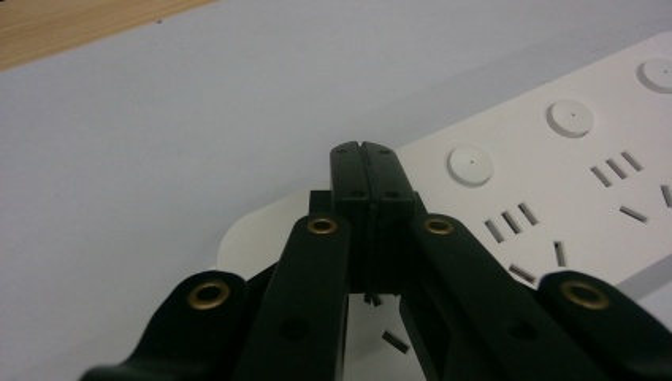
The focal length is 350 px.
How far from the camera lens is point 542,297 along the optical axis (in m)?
0.061

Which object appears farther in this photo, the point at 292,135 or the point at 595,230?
the point at 292,135

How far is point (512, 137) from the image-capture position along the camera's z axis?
0.123 m

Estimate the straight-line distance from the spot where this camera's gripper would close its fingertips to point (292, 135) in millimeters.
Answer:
64

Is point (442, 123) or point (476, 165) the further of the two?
point (442, 123)

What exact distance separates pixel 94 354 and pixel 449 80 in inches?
7.57

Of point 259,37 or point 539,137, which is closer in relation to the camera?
point 539,137

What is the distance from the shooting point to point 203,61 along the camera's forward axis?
0.187 metres

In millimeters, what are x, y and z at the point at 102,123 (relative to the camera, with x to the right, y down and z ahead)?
(-117, -34, 171)

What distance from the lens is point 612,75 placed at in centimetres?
13.2

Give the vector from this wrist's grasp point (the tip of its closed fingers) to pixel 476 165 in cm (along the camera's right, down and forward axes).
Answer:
(4.3, -0.4, 0.9)

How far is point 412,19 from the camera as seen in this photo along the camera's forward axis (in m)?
0.195

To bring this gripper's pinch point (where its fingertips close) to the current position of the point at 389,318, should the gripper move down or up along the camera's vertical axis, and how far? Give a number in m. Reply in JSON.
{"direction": "down", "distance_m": 0.038}

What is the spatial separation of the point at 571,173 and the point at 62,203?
0.205 m

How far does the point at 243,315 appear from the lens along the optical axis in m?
0.058

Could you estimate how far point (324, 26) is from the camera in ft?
0.640

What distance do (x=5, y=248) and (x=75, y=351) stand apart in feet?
0.193

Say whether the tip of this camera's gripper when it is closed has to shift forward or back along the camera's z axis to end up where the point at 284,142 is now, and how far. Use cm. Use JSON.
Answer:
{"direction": "forward", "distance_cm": 5.4}

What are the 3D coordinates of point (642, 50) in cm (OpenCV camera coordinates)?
(12.2, -5.6, 13.6)

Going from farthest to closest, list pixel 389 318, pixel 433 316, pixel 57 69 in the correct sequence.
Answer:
pixel 57 69 → pixel 389 318 → pixel 433 316

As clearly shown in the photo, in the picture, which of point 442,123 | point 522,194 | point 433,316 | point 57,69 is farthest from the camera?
point 57,69

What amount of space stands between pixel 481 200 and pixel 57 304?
16.2 centimetres

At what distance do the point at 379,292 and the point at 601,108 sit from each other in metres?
0.111

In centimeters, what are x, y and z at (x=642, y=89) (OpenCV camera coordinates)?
(11.5, -3.8, 12.9)

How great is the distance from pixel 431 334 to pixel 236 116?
138mm

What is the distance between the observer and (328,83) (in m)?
0.177

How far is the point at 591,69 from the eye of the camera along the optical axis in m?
0.134
